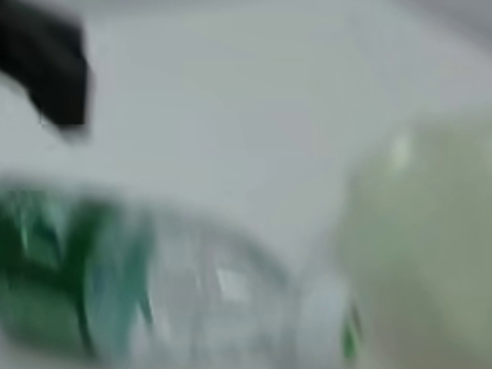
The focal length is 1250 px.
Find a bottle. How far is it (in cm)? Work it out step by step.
Position in the image: (117, 282)
Edge pixels: (126, 365), (158, 206)
Apparent size = sqrt((158 - 126)^2 + (365 - 206)^2) = 162 px
Actual size: about 6.1 cm
Distance = focal length * actual size / apparent size = 1250 * 6.1 / 162 = 47.1 cm
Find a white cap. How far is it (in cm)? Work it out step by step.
Position in the image: (324, 320)
Edge pixels: (295, 323), (356, 323)
Apparent size = 356 - 295 = 61 px
Actual size: about 2.1 cm
Distance = focal length * actual size / apparent size = 1250 * 2.1 / 61 = 43.0 cm
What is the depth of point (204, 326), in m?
0.461
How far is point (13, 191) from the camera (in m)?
0.503
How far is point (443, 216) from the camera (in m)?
0.535
